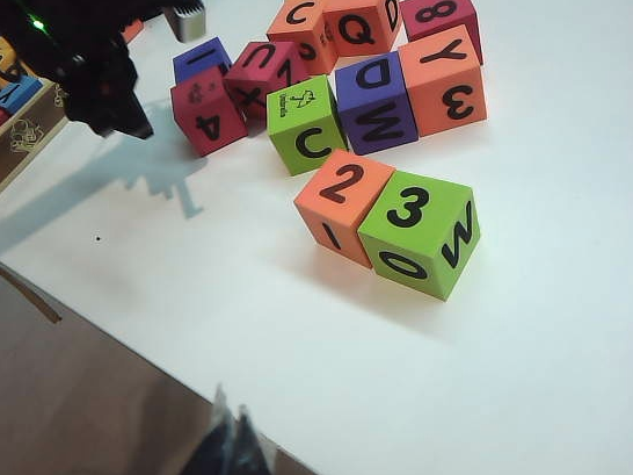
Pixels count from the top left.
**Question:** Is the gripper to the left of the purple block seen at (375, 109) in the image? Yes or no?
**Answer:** Yes

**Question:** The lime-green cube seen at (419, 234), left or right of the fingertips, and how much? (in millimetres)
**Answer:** Right 81 mm

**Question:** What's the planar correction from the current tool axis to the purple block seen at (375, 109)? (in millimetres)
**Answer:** Right 69 mm and down 50 mm

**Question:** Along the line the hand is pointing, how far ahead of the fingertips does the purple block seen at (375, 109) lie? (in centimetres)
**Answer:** About 30.4 cm

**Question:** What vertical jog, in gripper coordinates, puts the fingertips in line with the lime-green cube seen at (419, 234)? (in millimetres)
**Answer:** Down 80 mm

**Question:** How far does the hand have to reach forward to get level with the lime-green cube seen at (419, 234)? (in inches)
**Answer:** About 7.3 in

